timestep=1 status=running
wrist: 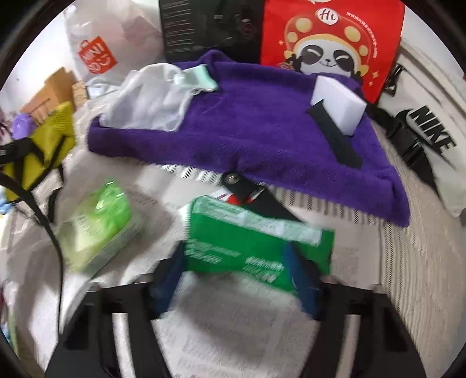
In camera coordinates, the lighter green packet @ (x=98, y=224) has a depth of 10.3 centimetres.
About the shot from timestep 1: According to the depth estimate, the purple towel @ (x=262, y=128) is 18.8 centimetres from the camera.
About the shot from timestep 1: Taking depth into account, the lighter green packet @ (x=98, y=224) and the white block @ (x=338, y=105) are 26.5 centimetres apart.
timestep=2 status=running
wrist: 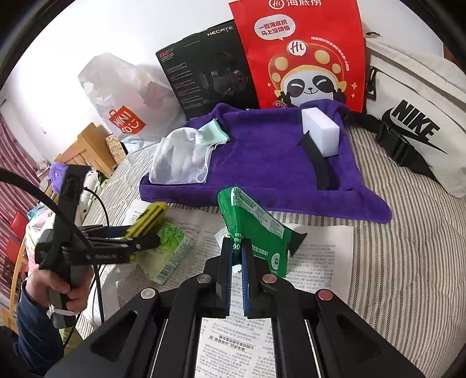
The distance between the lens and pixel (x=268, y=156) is 28.6 centimetres.
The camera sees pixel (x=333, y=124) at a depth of 21.3 centimetres.
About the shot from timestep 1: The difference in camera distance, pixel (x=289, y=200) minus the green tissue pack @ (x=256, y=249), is 3.2 centimetres.
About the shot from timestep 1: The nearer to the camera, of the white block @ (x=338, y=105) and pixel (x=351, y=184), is pixel (x=351, y=184).
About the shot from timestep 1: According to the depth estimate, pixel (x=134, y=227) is 11.7 centimetres from the camera.
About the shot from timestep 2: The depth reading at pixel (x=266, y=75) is 29.1 centimetres.
